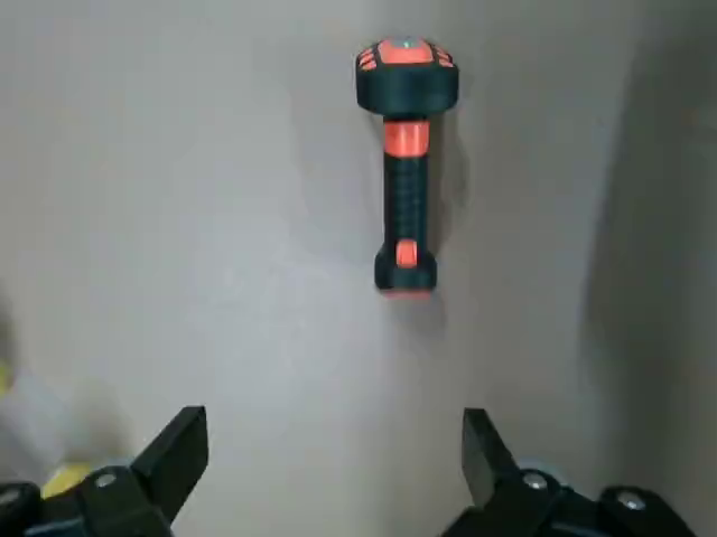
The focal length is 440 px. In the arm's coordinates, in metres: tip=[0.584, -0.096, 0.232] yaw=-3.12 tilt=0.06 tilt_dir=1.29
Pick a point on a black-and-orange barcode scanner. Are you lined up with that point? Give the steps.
Black-and-orange barcode scanner: pixel (407, 77)
Spot straight below the gripper: (360, 284)
Gap right in the picture ≈ 0.032 m
Gap up in the picture ≈ 0.149 m
Picture right, in the arm's axes = (cos(yaw), sin(yaw)) = (cos(-3.12), sin(-3.12)) = (-1.000, -0.022)
Picture up, in the arm's axes = (-sin(yaw), cos(yaw)) = (0.022, -1.000)
Move = gap right × picture right + gap up × picture up = 0.032 × (-1.000, -0.022) + 0.149 × (0.022, -1.000) = (-0.029, -0.150) m
Target = tip + move = (0.584, -0.096) + (-0.029, -0.150) = (0.555, -0.246) m
Distance to move = √((-0.029)² + (-0.150)²) = 0.153 m
Lined up (within 0.02 m)? 0.153 ≥ 0.02, so no
